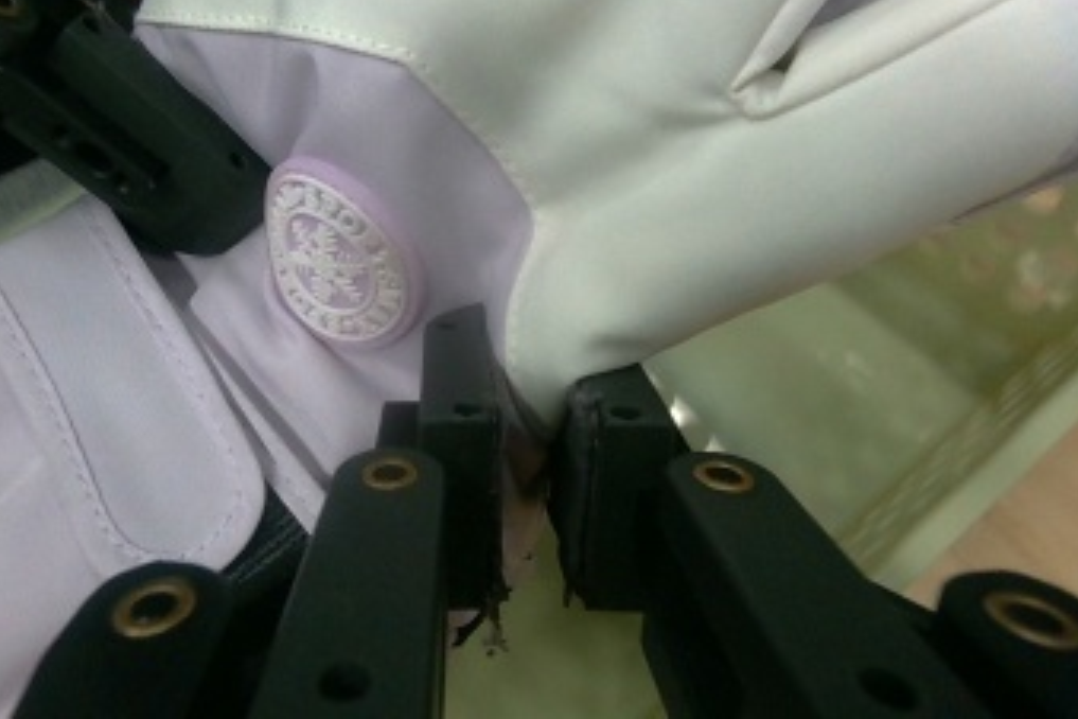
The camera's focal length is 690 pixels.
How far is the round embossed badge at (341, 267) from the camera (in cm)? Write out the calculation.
True span ≈ 2.4 cm
Edges: (341, 173), (341, 342)
Span in the image = 342 - 173 = 169 px
Depth = focal length × true span / span in the image = 690 × 2.4 / 169 = 9.8 cm
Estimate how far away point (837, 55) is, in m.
0.065
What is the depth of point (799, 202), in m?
0.072
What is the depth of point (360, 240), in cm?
9.4
